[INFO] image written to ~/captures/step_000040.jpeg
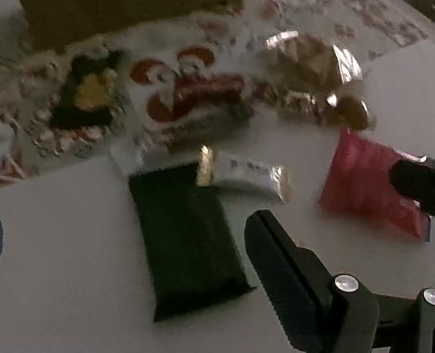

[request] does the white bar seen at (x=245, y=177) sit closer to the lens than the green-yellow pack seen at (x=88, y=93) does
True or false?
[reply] true
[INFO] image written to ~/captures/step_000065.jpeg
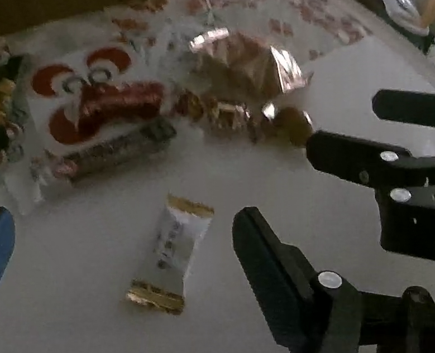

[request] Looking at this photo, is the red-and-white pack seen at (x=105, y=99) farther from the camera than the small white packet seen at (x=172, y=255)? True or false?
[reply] true
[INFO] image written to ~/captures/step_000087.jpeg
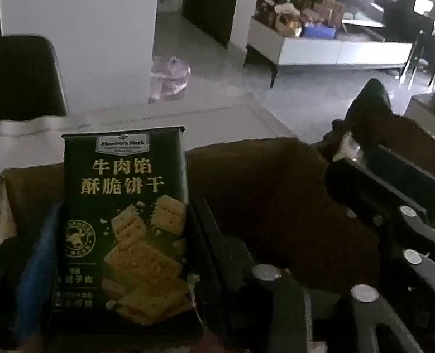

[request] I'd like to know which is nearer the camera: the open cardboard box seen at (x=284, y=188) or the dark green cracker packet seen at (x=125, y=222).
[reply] the dark green cracker packet
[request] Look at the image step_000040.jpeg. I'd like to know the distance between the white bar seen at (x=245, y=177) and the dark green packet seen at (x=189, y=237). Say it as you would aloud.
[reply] five centimetres
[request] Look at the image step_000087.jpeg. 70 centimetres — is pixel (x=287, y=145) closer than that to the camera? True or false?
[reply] true
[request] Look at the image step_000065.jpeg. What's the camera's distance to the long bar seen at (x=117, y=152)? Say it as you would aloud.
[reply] seventeen centimetres
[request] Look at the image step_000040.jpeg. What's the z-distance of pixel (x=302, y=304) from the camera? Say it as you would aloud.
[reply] eight centimetres
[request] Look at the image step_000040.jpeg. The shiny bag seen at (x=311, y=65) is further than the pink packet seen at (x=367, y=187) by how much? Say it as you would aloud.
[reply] six centimetres
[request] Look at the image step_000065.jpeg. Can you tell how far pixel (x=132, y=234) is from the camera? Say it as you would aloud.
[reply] seventeen centimetres
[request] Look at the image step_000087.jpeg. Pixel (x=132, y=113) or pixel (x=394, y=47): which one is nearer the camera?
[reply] pixel (x=132, y=113)
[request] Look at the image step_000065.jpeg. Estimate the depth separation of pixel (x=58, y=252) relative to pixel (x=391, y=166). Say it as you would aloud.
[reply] four centimetres
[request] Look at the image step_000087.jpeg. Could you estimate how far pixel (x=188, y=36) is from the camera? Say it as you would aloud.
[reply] two hundred eighty-three centimetres
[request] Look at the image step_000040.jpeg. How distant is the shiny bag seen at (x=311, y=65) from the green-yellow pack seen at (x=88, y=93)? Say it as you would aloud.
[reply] seventeen centimetres
